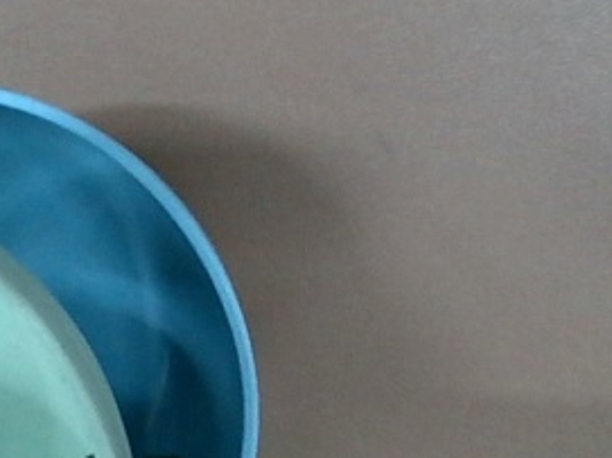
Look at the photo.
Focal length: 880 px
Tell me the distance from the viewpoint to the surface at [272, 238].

approx. 8.7 inches

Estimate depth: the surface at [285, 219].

approx. 8.7 inches

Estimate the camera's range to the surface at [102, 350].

approx. 8.3 inches

